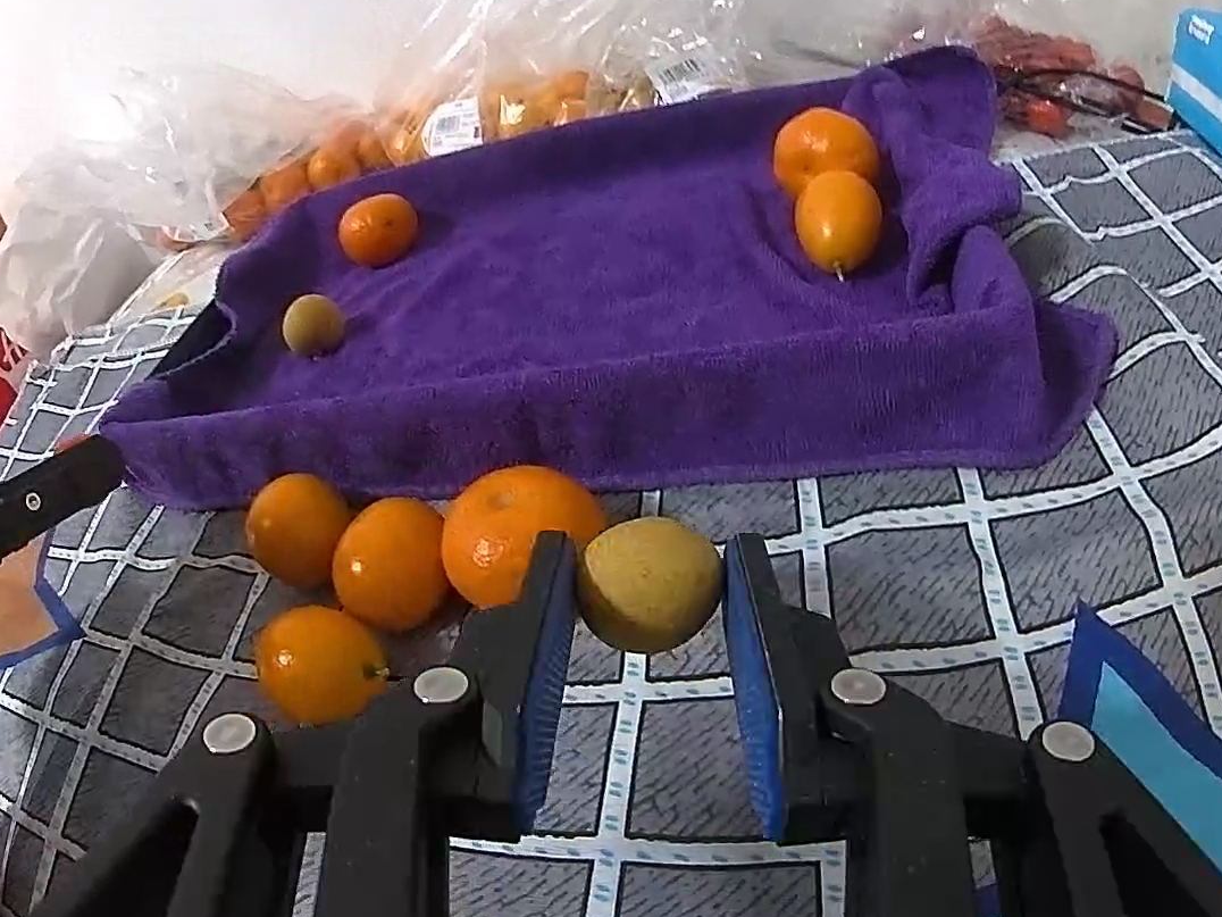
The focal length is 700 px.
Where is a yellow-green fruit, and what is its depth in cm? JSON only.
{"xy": [651, 582], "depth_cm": 10.4}
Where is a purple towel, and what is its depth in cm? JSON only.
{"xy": [637, 332], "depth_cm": 23.9}
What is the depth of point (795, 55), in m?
0.34
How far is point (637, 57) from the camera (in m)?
0.37
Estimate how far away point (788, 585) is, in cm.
15.6
